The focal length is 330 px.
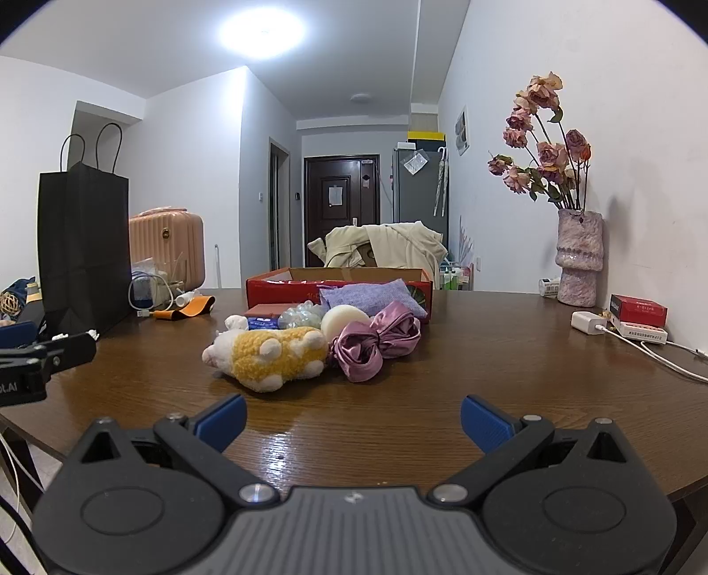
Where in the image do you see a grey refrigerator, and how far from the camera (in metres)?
(418, 183), 3.078 metres

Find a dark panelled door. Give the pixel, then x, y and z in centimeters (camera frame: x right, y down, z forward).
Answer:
(340,194), at (-24.4, -194.7, 489.0)

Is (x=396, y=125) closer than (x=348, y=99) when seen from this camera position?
No

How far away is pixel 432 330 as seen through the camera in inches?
20.32

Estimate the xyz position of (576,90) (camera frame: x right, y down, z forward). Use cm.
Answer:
(64.3, -66.8, 61.8)

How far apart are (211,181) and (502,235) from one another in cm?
268.3

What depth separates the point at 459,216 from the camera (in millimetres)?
2562

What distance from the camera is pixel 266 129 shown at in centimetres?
328.1

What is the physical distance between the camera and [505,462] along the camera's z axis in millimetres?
66

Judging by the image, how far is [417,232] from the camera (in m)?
1.359

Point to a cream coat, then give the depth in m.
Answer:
(398,247), 1.378 m

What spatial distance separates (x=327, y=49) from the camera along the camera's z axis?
92.10 inches

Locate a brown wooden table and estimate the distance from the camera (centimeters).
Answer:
(486, 354), 40.5 centimeters

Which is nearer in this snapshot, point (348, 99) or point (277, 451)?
point (277, 451)

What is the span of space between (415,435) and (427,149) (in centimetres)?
340.5

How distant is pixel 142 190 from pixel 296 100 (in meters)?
2.247

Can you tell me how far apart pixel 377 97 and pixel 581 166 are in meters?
3.845

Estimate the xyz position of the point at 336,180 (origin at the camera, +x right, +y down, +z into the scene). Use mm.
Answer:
(-314, -2179, 4829)

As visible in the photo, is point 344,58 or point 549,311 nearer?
point 549,311

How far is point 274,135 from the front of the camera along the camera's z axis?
3.567 meters

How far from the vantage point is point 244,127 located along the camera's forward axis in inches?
107.83
